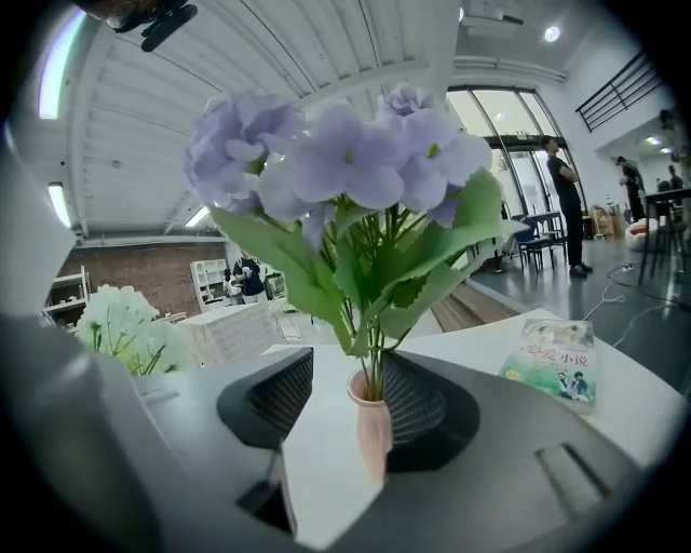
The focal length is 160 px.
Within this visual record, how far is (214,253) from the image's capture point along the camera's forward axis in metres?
3.828

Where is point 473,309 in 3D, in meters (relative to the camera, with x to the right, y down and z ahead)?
(1.355, 0.397, 1.473)

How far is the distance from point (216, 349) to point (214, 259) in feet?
12.719

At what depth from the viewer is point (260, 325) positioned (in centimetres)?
148.8

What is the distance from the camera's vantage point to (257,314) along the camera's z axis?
1463mm

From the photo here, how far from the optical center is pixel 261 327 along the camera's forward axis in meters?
1.499

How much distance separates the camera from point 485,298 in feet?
5.213

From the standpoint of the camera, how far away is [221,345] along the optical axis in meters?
1.118

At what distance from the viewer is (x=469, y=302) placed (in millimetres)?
1650

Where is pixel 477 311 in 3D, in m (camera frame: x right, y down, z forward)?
(1.349, 0.405, 1.398)

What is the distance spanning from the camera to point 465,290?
205.1cm

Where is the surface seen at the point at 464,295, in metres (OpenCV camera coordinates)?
(1.572, 0.307, 1.894)

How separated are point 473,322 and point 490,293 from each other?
57.4 cm

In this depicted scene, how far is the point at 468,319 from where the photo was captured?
1452mm
